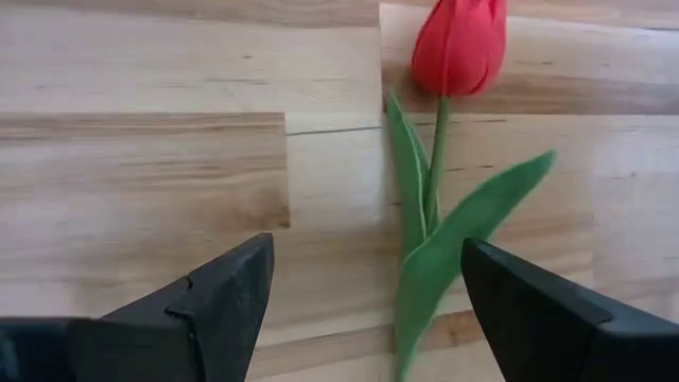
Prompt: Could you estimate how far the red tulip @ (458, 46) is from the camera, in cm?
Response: 12.1cm

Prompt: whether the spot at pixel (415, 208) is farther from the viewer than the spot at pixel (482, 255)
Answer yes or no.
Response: yes

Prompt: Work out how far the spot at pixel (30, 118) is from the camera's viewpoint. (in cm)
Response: 10.8cm

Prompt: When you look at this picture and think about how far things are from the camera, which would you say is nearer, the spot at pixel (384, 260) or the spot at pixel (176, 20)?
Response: the spot at pixel (176, 20)

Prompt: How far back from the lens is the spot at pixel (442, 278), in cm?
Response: 12.6cm

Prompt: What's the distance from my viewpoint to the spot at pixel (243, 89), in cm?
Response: 12.5cm

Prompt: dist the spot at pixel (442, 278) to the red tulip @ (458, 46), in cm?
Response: 8.4cm

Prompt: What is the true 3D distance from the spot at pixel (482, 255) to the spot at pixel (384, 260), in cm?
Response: 5.6cm

